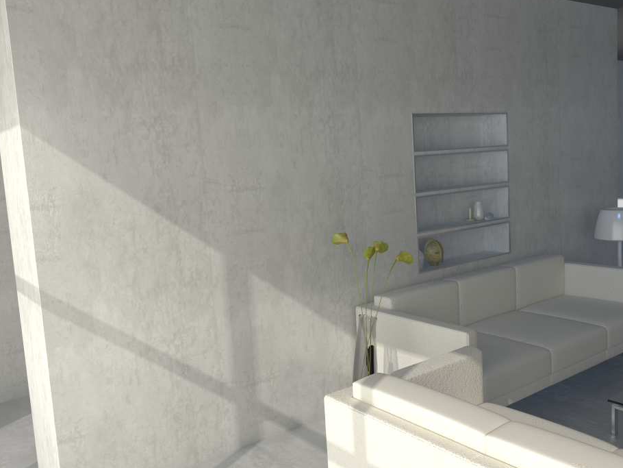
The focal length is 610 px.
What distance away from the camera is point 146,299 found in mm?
2753

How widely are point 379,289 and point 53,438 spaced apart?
75.0 inches

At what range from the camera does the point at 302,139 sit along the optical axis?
3217mm

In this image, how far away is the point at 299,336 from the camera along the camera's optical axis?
3283 mm

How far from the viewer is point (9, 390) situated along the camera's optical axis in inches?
155

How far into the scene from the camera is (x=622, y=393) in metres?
3.03

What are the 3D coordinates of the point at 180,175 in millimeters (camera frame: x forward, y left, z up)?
(2817, 610, 274)

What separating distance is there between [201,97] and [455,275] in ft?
6.43

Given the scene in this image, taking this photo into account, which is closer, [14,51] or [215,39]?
[14,51]

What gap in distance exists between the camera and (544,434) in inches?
65.1

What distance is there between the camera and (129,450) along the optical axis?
2.75m

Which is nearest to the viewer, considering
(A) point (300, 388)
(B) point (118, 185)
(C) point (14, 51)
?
(C) point (14, 51)

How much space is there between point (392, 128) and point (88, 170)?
180 cm

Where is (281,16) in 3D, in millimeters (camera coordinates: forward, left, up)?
(3092, 152, 1110)

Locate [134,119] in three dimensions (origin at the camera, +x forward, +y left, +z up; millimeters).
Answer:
(2670, 782, 505)

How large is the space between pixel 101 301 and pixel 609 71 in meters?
4.41

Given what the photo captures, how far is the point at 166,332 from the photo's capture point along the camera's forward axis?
2.82 m

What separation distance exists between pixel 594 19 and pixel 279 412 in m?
3.90

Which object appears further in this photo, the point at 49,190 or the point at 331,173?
the point at 331,173

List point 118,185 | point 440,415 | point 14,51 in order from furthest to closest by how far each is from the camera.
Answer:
point 118,185
point 14,51
point 440,415

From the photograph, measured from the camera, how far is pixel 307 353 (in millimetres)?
3322

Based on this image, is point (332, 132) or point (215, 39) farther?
point (332, 132)

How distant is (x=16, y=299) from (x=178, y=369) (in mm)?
1689
